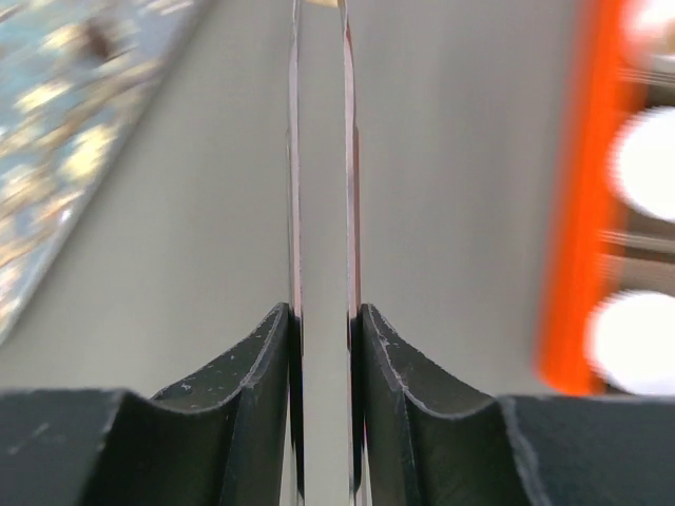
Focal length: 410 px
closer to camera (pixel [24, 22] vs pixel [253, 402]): pixel [253, 402]
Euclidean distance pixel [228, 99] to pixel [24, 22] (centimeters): 16
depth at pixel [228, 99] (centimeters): 31
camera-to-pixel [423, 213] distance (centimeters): 30
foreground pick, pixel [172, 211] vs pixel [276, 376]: pixel [276, 376]
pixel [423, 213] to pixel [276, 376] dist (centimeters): 23
